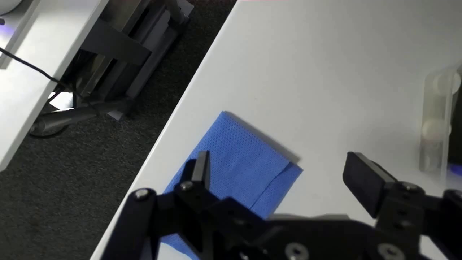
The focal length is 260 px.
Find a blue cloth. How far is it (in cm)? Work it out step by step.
Position in the image: (254, 175)
Edge pixels: (201, 139), (281, 199)
Size in the image = √((281 - 201)² + (199 - 139)²) = 100 px
Actual size ≈ 13.5 cm
Distance = focal length · actual size / size in the image = 260 · 13.5 / 100 = 35.1 cm
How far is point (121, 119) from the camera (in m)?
1.208
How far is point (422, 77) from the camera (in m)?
0.350
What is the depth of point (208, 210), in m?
0.093
